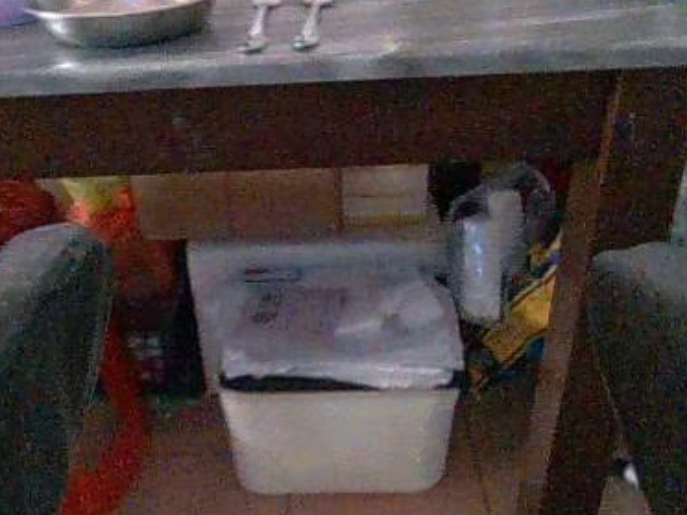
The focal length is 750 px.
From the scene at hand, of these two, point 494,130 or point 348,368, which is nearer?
point 494,130

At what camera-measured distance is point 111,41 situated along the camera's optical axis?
501 millimetres

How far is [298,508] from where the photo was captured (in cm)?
100.7

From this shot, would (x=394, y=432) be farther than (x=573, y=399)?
Yes

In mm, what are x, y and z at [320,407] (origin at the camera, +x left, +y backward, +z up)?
(31, -920, -183)

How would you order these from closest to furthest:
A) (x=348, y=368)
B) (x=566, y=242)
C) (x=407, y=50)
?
(x=407, y=50) → (x=566, y=242) → (x=348, y=368)

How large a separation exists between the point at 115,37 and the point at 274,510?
0.707 meters

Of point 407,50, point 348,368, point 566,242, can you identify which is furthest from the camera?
point 348,368

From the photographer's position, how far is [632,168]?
54.6 cm

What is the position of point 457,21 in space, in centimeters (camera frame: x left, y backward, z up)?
(-8.0, -53.7, 17.0)

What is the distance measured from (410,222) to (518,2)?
528 mm

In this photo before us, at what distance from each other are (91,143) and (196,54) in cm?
10.1

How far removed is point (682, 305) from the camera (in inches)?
3.32

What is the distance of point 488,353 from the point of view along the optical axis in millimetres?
1050

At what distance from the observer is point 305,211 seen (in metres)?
1.046

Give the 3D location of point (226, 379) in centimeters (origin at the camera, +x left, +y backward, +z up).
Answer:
(14.4, -89.9, -14.7)

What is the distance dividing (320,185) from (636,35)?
58.5 centimetres

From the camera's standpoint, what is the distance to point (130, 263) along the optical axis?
1082 mm

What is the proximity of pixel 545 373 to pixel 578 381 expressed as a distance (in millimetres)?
49

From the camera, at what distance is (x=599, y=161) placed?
553mm

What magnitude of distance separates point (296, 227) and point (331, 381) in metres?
0.254

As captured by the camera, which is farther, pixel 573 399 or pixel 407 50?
pixel 573 399

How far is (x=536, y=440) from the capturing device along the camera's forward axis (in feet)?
2.440
